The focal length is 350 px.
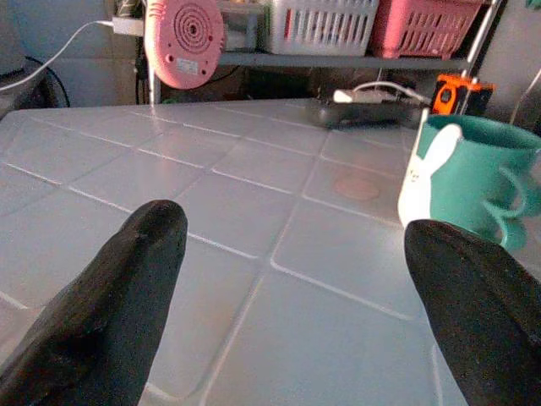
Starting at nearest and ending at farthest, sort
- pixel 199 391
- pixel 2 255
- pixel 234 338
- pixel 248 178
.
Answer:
pixel 199 391
pixel 234 338
pixel 2 255
pixel 248 178

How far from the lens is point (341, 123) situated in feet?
1.818

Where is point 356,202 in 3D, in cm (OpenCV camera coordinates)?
(8.1, -0.1, 33.6)

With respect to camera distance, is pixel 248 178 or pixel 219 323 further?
pixel 248 178

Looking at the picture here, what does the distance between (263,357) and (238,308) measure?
0.036 m

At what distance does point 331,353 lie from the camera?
186 millimetres

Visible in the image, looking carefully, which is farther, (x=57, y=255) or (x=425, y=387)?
(x=57, y=255)

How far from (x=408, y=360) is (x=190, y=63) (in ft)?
1.648

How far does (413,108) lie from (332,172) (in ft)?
0.851

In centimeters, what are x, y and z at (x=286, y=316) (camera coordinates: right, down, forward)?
(0.8, 6.8, 20.6)

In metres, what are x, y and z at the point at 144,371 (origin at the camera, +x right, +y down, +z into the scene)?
(-0.028, 0.037, 0.075)

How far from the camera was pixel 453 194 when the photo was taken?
24.2 cm

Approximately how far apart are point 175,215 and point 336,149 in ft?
1.272

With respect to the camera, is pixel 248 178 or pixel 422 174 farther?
pixel 248 178

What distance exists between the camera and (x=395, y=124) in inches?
22.84

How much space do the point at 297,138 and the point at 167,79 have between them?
22.2 centimetres

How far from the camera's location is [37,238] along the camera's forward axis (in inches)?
10.06

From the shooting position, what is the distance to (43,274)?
0.223 m

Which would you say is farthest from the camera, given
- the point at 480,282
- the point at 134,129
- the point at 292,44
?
the point at 292,44

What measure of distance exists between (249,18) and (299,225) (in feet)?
1.565

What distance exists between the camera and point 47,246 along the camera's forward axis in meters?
0.247

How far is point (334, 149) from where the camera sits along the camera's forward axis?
0.458 m

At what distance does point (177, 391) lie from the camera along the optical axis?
162 mm
